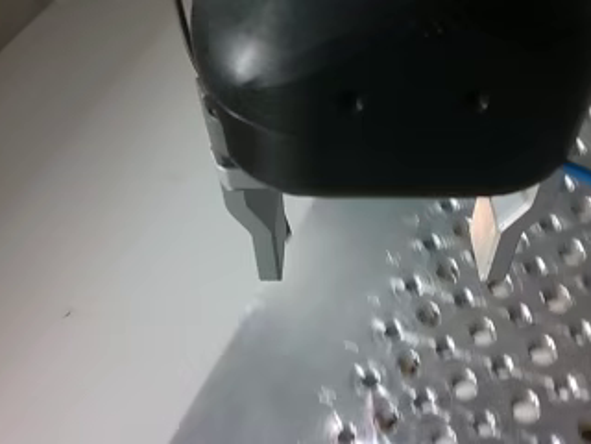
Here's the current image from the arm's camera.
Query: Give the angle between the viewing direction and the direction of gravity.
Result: 43°.
